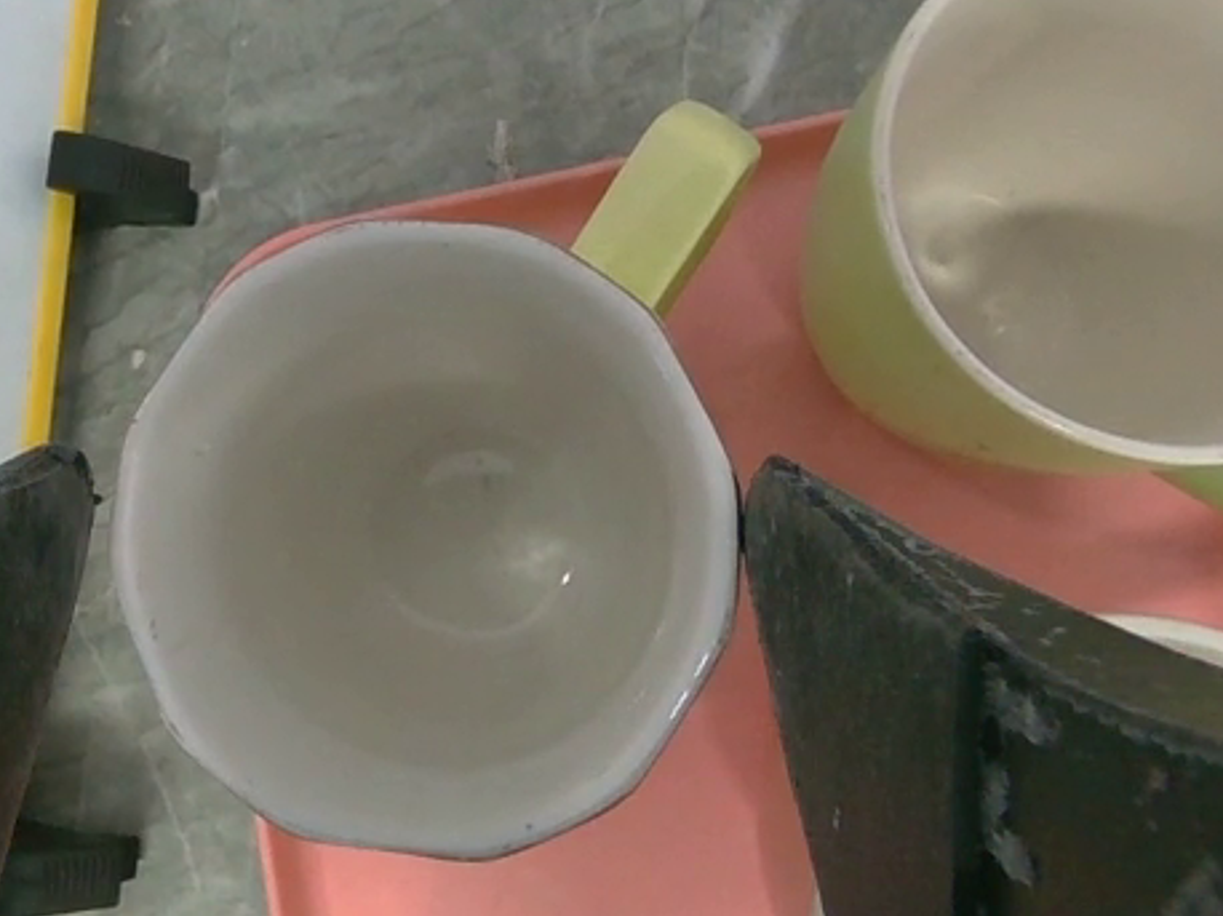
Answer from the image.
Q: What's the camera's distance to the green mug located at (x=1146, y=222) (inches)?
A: Approximately 8.4 inches.
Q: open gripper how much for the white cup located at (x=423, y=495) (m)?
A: Approximately 0.078 metres.
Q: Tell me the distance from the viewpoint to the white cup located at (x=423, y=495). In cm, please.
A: Approximately 17.9 centimetres.
